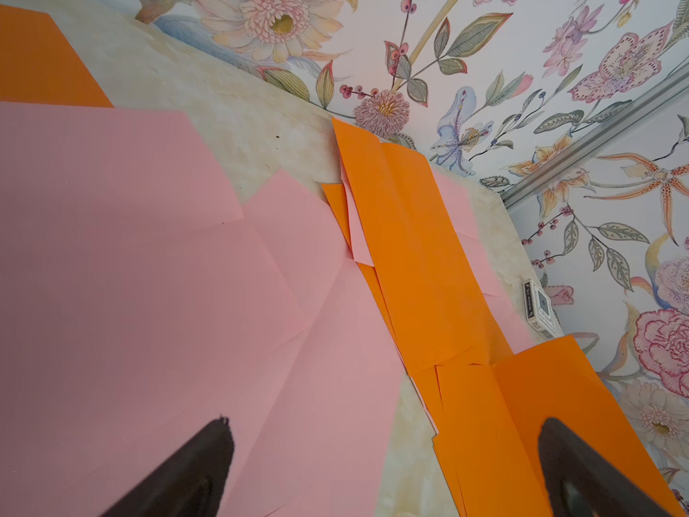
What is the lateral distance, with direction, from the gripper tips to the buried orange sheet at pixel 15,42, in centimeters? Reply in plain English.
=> In the left-right direction, the buried orange sheet at pixel 15,42 is displaced from the claw by 24.9 centimeters to the left.
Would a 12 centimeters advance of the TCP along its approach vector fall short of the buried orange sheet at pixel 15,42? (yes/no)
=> Yes
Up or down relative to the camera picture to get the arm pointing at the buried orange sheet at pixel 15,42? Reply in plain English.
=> For the fingers to point right at the buried orange sheet at pixel 15,42, the wrist-cam view says move up.
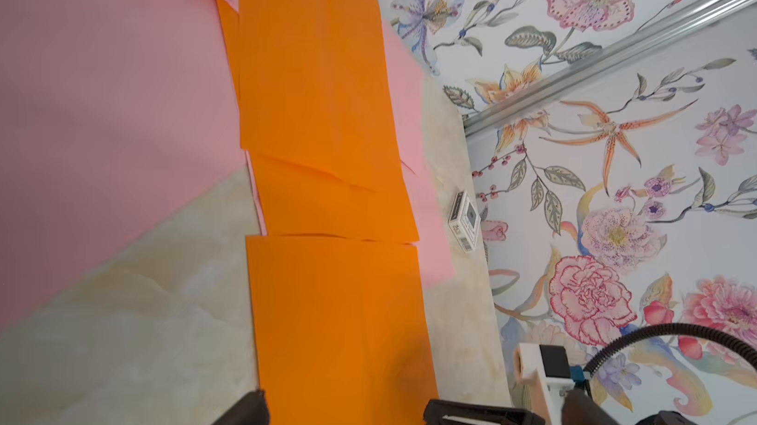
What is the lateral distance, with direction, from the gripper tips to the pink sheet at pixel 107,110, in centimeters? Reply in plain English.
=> In the left-right direction, the pink sheet at pixel 107,110 is displaced from the claw by 16.2 centimeters to the left.
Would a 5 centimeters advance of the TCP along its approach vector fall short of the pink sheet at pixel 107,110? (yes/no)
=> Yes
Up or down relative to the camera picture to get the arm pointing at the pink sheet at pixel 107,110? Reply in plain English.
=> For the fingers to point right at the pink sheet at pixel 107,110, the wrist-cam view says move up.
